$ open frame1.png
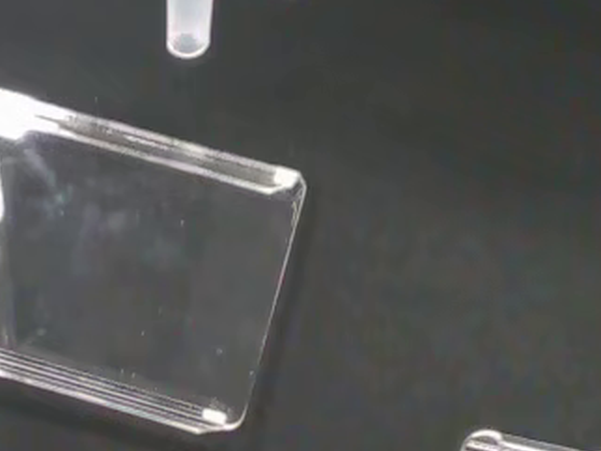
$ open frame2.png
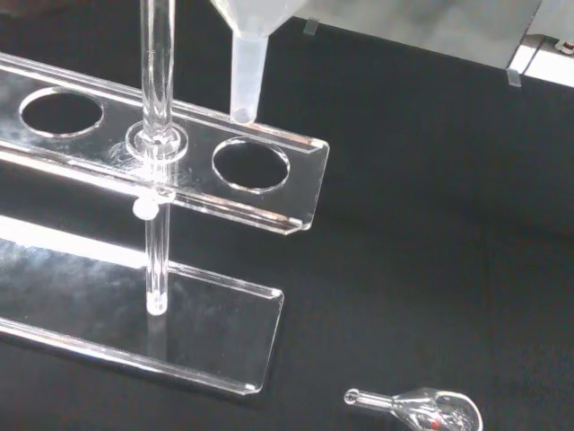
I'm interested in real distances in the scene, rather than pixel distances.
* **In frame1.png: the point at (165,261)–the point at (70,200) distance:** 1.5 in
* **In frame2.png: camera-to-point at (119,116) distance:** 12.8 in
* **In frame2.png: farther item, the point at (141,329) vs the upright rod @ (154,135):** the point at (141,329)
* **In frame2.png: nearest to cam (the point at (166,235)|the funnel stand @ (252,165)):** the point at (166,235)
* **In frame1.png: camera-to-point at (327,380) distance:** 13.9 in
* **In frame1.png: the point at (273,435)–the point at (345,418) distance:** 0.9 in
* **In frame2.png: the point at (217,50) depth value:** 28.4 in
